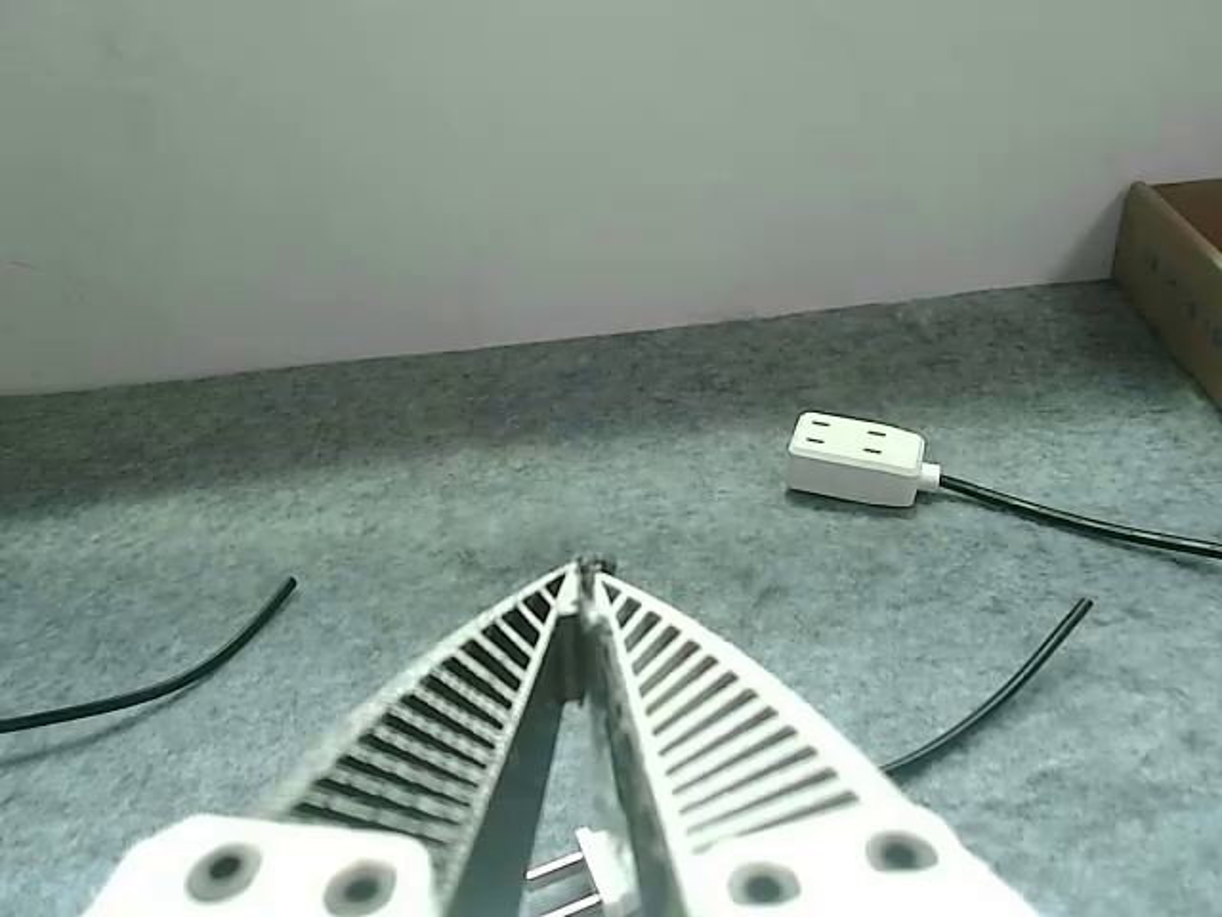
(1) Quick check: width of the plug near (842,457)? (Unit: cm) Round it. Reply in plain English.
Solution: For the plug near (842,457), the width is 3 cm.
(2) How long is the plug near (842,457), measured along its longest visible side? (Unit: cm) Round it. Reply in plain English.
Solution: Based on the photo, the length of the plug near (842,457) is estimated at 6 cm.
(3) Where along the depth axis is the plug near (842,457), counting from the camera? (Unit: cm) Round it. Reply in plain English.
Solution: The depth of the plug near (842,457) is 32 cm.
